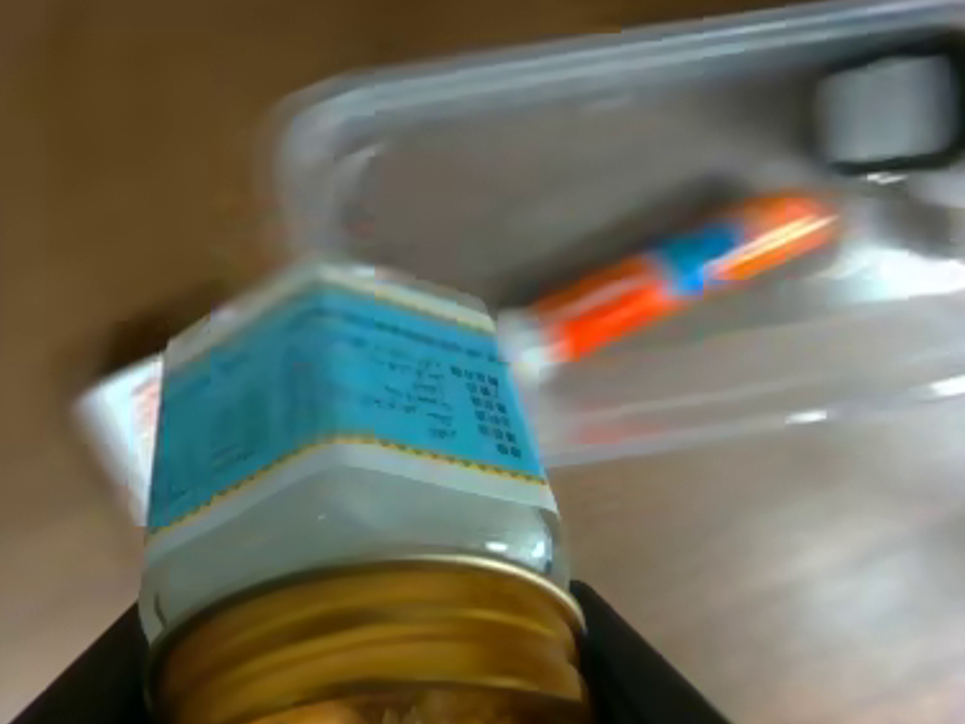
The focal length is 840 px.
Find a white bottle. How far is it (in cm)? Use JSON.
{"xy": [350, 455], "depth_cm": 7.4}
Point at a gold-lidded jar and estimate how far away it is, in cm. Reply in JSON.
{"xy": [378, 676], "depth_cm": 6.6}
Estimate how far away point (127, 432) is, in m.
0.33
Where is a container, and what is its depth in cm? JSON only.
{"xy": [491, 168], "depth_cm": 35.7}
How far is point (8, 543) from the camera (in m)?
0.36
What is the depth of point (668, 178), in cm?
36.4
